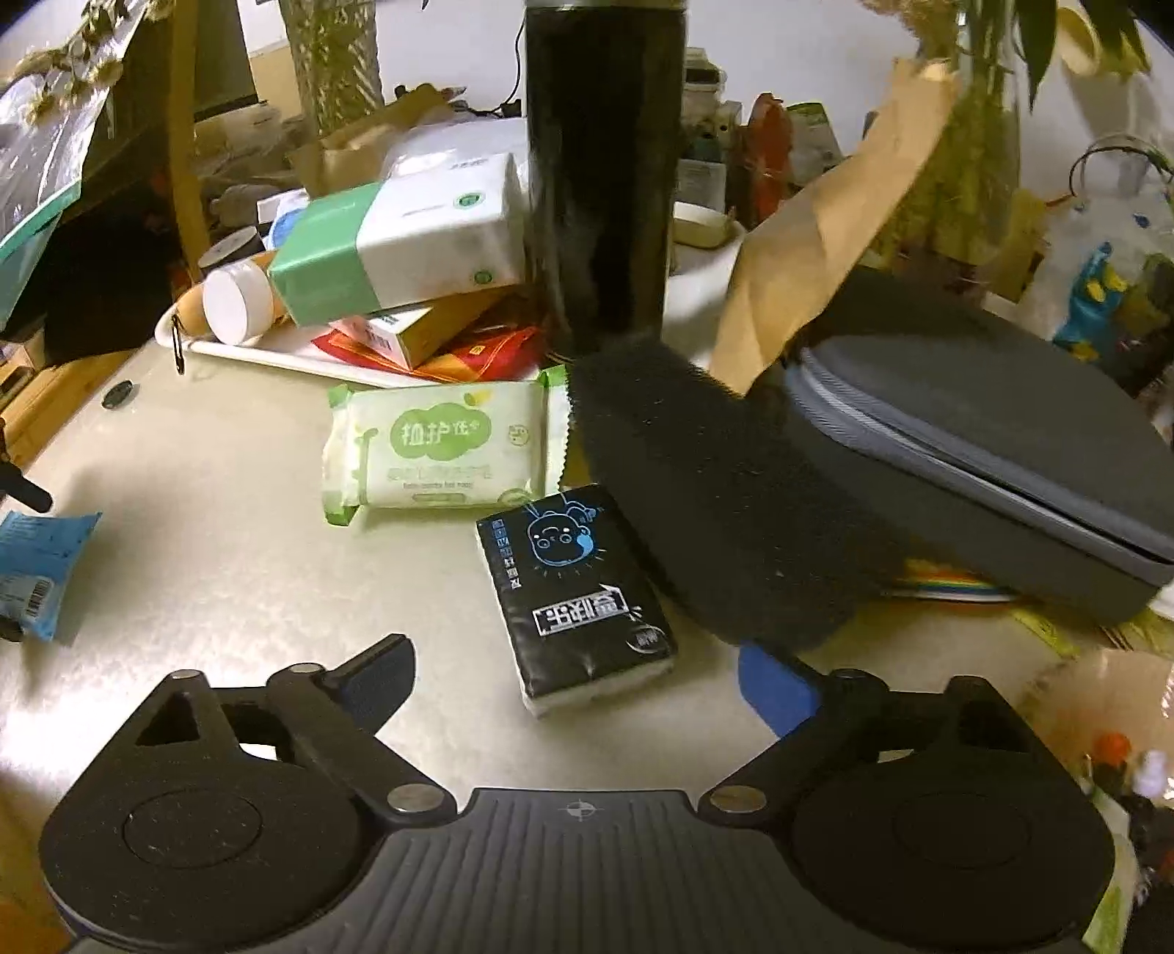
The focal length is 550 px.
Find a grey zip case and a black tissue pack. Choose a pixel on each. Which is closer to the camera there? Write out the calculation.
Grey zip case: pixel (976, 426), depth: about 15.1 cm
Black tissue pack: pixel (577, 595), depth: about 17.8 cm
Comparison: 15.1 < 17.8
Closer to the camera: grey zip case
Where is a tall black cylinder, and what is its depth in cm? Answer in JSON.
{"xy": [606, 169], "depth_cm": 18.7}
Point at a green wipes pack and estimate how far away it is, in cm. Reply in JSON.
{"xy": [441, 448], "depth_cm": 22.0}
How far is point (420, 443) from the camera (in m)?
0.22
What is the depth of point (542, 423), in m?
0.23
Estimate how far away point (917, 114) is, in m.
0.11
